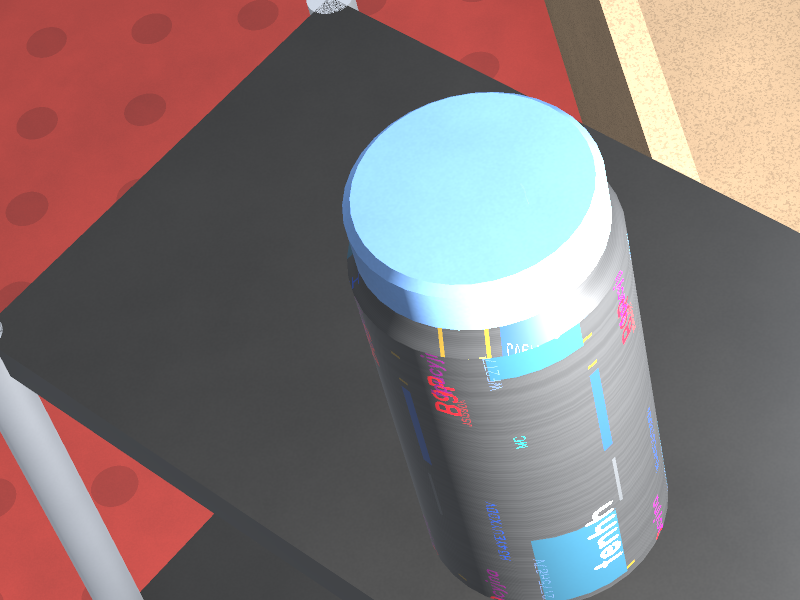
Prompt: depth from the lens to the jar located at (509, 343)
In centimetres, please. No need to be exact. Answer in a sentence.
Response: Relative to the camera, the jar located at (509, 343) sits at a depth of 50 centimeters.

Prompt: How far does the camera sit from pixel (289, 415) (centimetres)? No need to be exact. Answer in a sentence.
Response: Relative to the camera, pixel (289, 415) sits at a depth of 63 centimeters.

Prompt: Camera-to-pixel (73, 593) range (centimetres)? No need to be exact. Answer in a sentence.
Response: From the viewpoint of this photo, pixel (73, 593) is 100 centimeters away.

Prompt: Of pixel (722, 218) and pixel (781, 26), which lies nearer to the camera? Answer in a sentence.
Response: Weighing pixel (722, 218) against pixel (781, 26) for camera distance, the nearer is pixel (722, 218).

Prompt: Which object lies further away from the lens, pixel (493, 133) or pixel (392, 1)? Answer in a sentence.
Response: Seen from the camera, of pixel (493, 133) and pixel (392, 1) the further one is pixel (392, 1).

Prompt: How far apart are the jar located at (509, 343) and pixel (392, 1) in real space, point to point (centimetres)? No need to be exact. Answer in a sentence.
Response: Taking depth into account, the jar located at (509, 343) and pixel (392, 1) are 71 centimeters apart.

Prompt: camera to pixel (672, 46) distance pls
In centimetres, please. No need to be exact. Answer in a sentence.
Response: The camera depth at pixel (672, 46) is 113 centimeters.

